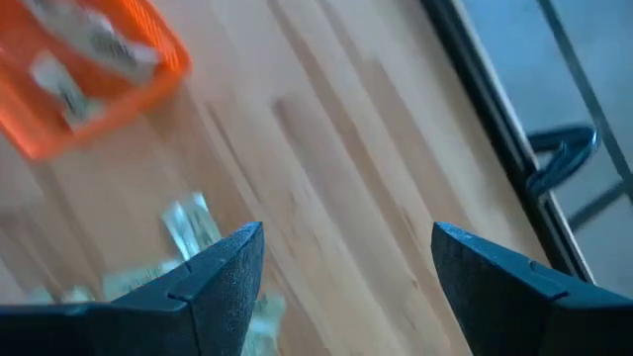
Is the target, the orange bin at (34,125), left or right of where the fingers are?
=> Left.
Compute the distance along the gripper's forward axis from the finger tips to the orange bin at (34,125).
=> About 0.106 meters.
